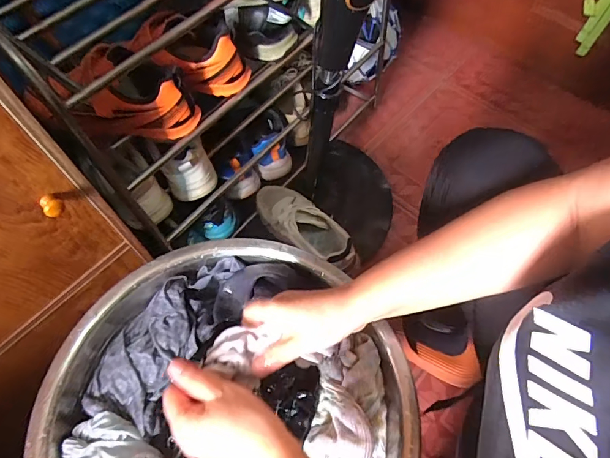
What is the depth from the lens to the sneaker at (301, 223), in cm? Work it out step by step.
Opposite edges: (256, 195), (359, 264)
True size parallel to the image plane ≈ 24.3 cm
Apparent size = √((359 - 256)² + (264 - 195)²) = 124 px
Focal length ≈ 400 px
Distance from the camera = focal length · true size / apparent size = 400 · 24.3 / 124 = 78.4 cm
